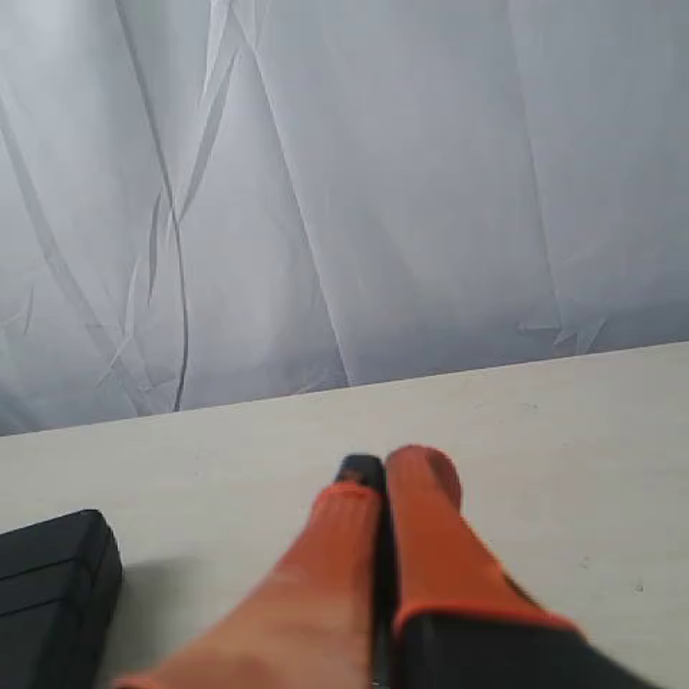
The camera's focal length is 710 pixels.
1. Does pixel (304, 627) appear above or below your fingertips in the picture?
below
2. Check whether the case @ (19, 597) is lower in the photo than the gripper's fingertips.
yes
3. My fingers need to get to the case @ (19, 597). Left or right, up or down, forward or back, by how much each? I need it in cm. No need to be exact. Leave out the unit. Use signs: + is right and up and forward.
[-22, -24, 25]
